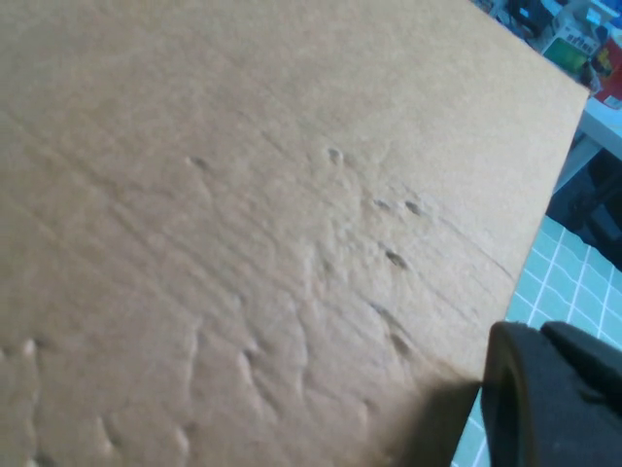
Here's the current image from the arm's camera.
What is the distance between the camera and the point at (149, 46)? 12.5 cm
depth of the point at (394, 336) 11.0 cm
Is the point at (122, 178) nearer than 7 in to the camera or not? Yes
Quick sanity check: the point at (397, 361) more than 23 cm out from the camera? No
